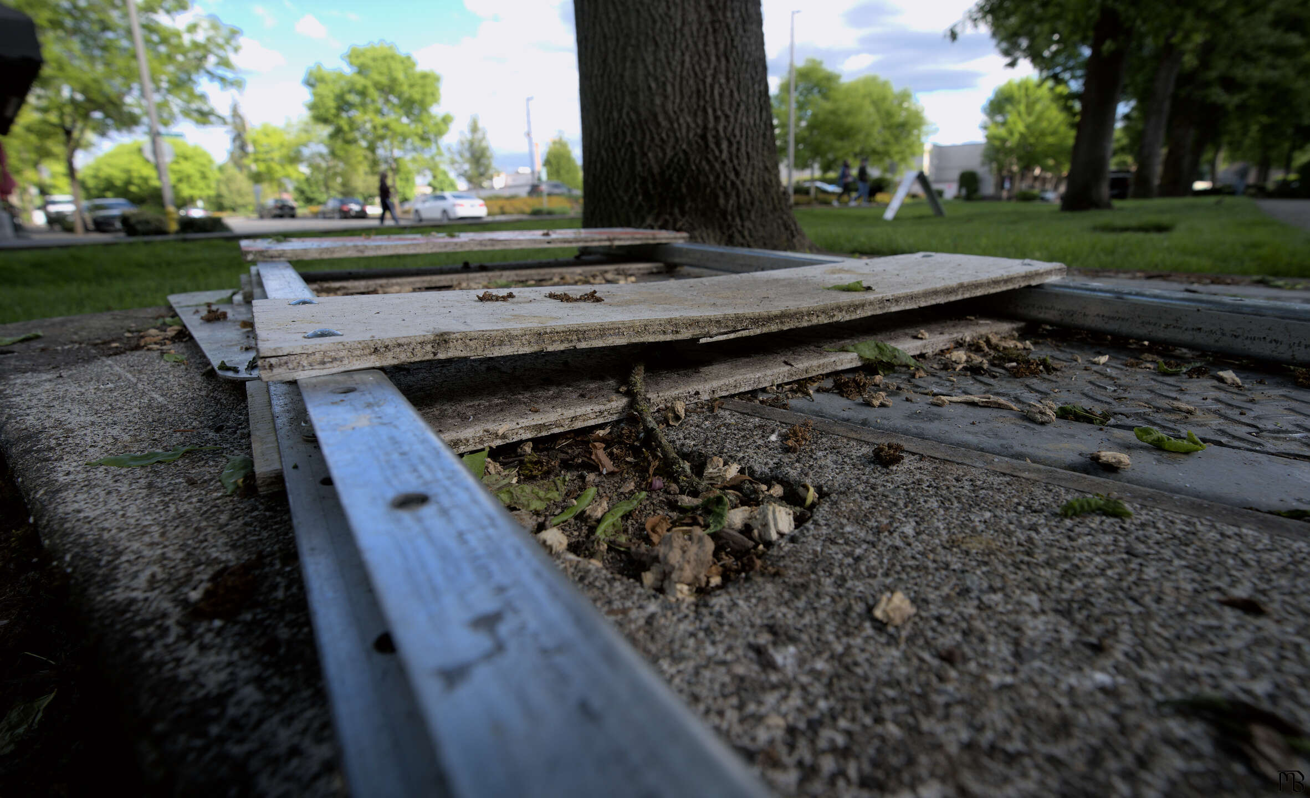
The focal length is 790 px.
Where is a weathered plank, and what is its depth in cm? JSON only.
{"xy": [621, 312], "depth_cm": 53.5}
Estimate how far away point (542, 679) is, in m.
0.374
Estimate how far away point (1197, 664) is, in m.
0.412
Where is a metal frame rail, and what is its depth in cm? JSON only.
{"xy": [460, 620], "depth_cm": 38.3}
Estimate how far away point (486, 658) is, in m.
0.377
